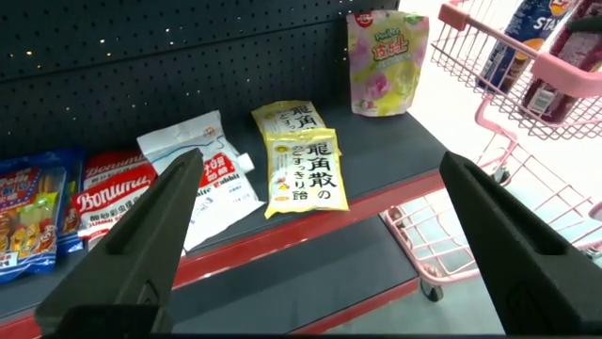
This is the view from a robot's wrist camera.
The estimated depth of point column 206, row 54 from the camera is 542 millimeters.
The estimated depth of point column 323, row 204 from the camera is 476 millimeters.
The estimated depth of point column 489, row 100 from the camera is 543 millimeters.
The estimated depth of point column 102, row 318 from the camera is 62 millimeters.
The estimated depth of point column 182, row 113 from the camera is 599 millimeters.
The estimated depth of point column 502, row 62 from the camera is 514 millimeters.
